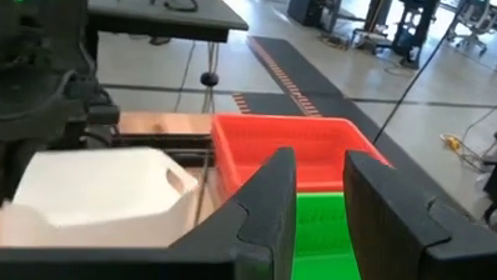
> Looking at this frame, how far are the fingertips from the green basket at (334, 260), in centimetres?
Distance is 26.5 centimetres.
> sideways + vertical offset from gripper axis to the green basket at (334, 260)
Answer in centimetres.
Move the gripper 2.9 centimetres right and 19.6 centimetres down.
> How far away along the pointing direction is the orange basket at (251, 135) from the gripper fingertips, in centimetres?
Around 28.1 centimetres to go.
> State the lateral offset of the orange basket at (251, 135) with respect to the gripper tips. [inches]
About 1.9 inches left, I think.
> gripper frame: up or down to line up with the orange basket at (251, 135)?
Move the gripper down.
